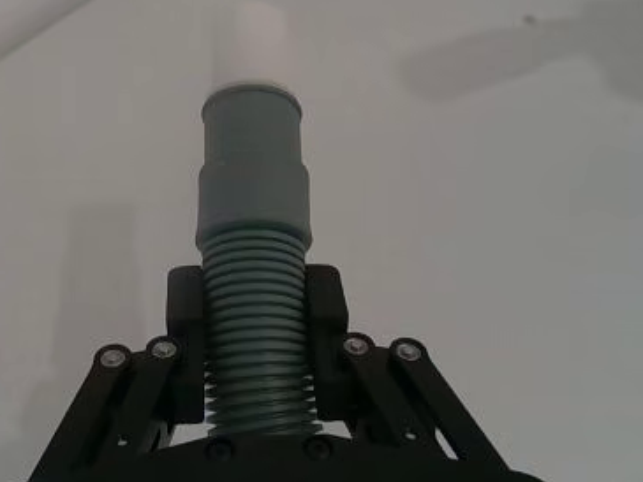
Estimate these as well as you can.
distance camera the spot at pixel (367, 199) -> Maybe 27.2 cm.
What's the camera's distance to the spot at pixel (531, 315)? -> Around 25.4 cm.
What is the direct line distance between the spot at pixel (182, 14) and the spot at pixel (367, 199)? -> ~12.1 cm
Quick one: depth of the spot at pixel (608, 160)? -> Estimated at 29.3 cm.
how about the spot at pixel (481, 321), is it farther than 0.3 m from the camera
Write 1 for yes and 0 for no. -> 0
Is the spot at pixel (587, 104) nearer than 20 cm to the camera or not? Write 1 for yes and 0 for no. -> 0
